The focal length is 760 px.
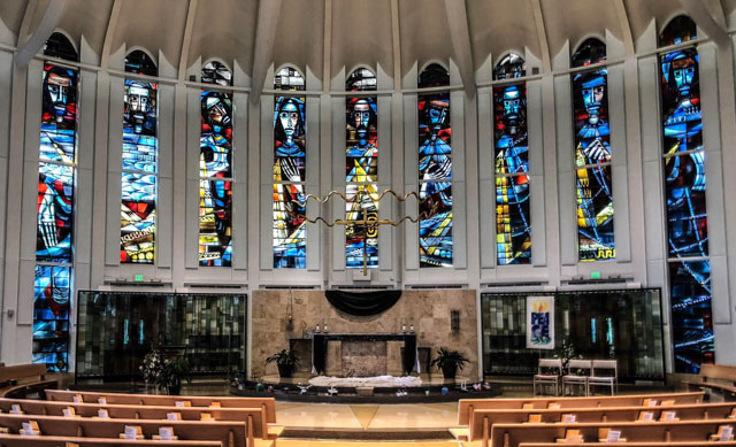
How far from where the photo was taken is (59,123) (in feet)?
63.0

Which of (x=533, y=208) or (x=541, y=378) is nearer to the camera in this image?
(x=541, y=378)

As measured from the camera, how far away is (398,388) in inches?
613

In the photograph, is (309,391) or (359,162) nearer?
(309,391)

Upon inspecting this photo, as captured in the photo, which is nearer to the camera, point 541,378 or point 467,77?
point 541,378

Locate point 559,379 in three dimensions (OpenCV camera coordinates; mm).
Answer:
(3916, 3198, 15562)

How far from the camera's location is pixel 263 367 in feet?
66.4

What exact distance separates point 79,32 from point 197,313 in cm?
786

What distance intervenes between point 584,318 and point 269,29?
35.7 ft

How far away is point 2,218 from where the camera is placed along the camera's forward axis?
58.2 feet

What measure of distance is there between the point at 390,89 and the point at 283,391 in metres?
9.75

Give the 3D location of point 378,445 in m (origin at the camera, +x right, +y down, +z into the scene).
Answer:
(0.16, 3.21, 11.02)

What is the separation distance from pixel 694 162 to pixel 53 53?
16016mm

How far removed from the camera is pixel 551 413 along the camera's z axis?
8492mm

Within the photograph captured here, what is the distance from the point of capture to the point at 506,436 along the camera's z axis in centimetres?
718

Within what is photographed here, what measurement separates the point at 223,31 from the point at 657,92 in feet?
37.9

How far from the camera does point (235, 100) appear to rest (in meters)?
21.4

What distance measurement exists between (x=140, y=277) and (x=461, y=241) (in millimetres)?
8534

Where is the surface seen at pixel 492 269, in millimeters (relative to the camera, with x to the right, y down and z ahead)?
(3356, 1237, 20469)

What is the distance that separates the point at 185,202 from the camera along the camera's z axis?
67.1 feet

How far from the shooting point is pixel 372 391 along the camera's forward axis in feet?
50.3
